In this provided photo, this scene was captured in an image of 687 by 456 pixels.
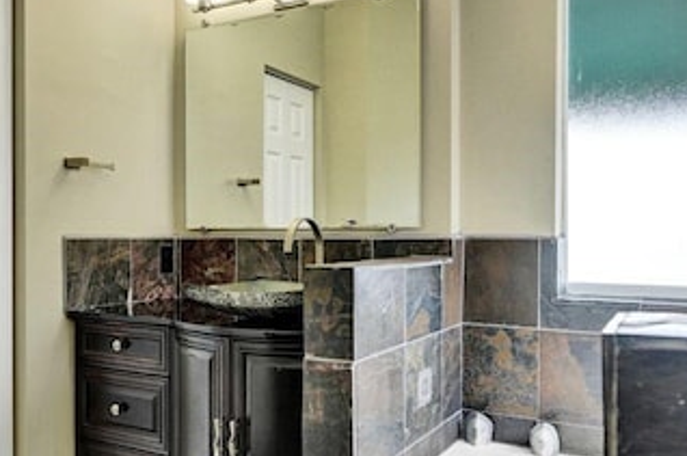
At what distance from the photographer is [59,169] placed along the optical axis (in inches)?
93.9

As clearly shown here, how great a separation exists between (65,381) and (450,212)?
5.25 ft

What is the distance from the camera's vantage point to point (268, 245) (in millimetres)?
2748

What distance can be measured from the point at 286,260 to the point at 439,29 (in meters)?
1.11

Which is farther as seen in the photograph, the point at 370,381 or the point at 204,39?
the point at 204,39

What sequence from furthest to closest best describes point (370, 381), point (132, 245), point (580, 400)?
point (132, 245), point (580, 400), point (370, 381)

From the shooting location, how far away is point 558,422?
7.36ft

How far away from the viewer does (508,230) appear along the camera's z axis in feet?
7.61

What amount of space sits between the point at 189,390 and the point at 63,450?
0.63 meters

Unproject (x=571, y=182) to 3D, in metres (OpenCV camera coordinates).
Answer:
(0.83, -0.17, 2.37)

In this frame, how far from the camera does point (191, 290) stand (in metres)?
2.60

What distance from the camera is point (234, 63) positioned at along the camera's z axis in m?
2.82

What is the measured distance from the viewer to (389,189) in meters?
2.43

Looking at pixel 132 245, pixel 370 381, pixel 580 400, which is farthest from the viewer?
pixel 132 245

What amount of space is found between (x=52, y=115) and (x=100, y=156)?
10.3 inches

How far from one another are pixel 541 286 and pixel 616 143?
584 millimetres

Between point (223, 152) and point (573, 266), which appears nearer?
point (573, 266)

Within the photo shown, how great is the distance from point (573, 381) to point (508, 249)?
50cm

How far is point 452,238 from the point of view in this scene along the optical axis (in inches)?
91.5

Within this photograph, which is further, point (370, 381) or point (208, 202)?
point (208, 202)

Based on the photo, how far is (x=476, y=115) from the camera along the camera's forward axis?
2383mm

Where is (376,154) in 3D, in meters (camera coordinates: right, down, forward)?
(0.13, -0.28, 2.48)

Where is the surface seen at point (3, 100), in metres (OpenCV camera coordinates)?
(-1.21, -0.45, 2.25)
